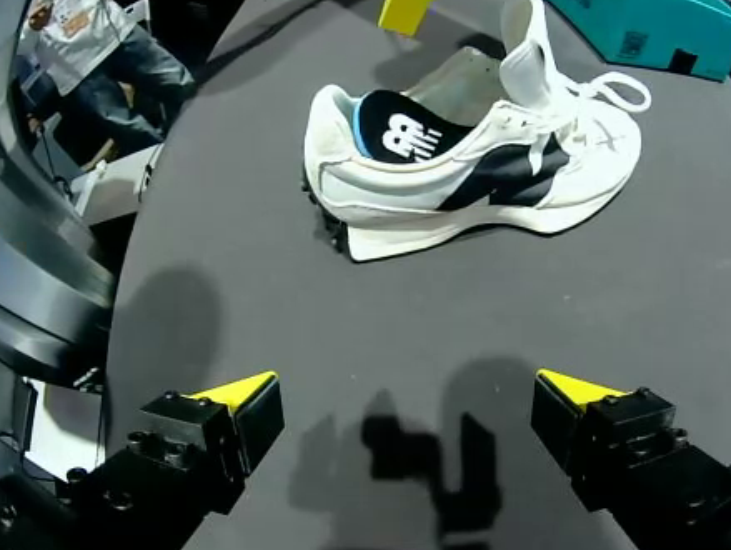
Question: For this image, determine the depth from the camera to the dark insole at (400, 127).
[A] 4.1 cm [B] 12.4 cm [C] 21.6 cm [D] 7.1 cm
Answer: [C] 21.6 cm

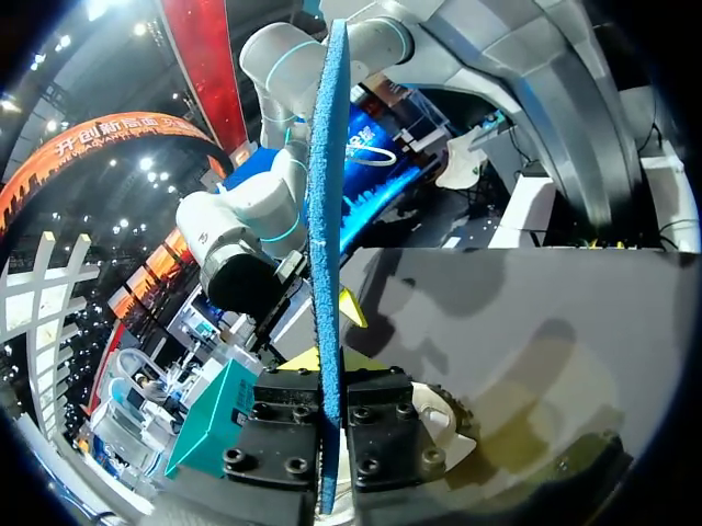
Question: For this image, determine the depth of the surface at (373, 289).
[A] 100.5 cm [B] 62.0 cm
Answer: [B] 62.0 cm

